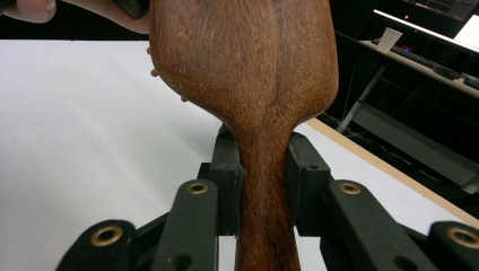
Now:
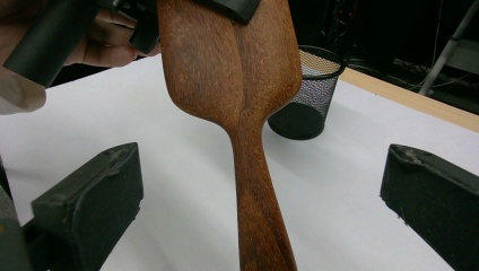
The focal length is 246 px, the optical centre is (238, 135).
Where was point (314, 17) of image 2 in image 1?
hidden
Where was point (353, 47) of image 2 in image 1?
hidden
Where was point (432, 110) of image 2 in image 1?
[355, 151]
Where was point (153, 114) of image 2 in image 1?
[86, 104]
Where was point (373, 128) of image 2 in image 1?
hidden
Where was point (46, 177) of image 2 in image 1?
out of view
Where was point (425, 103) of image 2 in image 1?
[350, 145]
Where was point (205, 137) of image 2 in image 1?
[149, 140]
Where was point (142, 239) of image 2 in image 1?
[50, 259]
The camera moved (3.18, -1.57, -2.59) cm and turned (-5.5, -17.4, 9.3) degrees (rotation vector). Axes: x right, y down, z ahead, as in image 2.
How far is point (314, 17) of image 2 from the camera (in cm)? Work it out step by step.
Match in image 1: hidden, so can't triangulate
Estimated depth ≈ 165.2 cm
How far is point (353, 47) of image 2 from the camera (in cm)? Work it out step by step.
Match in image 1: hidden, so can't triangulate
Estimated depth ≈ 192.3 cm
